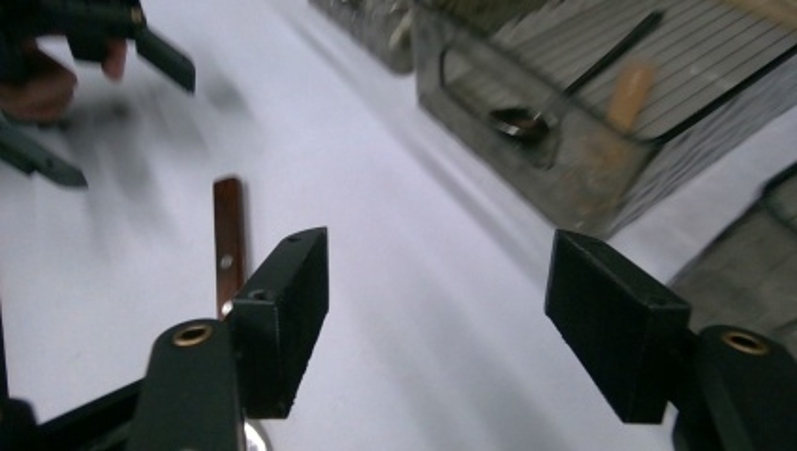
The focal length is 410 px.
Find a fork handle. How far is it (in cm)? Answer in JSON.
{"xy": [226, 237], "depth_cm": 22.2}
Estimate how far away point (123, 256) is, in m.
0.235
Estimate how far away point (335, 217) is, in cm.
23.2
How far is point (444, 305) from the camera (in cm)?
19.5
